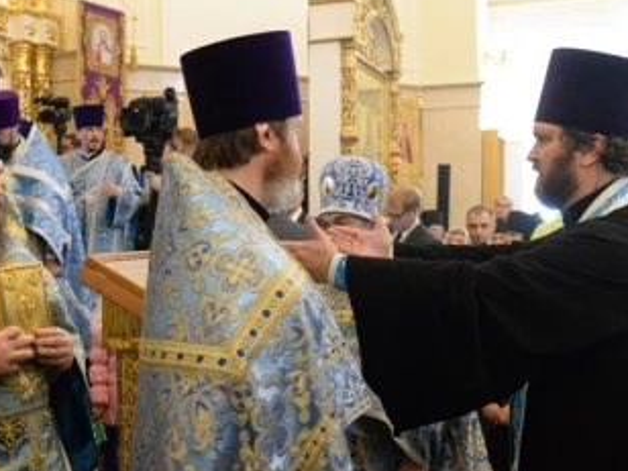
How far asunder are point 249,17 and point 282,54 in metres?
12.5

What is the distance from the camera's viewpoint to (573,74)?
280cm

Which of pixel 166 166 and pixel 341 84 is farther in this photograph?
pixel 341 84

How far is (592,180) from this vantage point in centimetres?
281

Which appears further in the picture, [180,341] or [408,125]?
[408,125]

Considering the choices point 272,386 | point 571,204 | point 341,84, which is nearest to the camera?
point 272,386

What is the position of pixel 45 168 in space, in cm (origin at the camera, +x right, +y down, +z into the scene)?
(-145, -37, 518)

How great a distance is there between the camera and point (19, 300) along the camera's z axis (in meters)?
2.51

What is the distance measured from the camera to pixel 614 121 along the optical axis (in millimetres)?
2787

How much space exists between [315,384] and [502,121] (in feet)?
67.4

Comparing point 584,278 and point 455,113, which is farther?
point 455,113

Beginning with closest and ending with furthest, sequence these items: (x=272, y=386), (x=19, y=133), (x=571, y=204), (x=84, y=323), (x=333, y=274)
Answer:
(x=272, y=386) < (x=333, y=274) < (x=571, y=204) < (x=84, y=323) < (x=19, y=133)

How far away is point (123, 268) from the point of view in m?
2.73

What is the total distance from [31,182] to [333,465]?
3.61m

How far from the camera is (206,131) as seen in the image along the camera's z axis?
2.09 metres

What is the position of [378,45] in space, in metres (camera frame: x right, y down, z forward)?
(0.75, -2.24, 11.87)

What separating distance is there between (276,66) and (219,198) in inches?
12.5

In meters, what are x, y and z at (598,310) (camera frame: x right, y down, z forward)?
(0.69, 0.19, 2.44)

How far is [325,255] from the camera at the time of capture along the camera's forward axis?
7.68ft

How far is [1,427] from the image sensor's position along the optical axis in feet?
7.83

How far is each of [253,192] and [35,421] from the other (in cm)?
92

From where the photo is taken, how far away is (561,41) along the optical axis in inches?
822

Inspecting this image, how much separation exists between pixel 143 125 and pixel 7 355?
11.4 feet
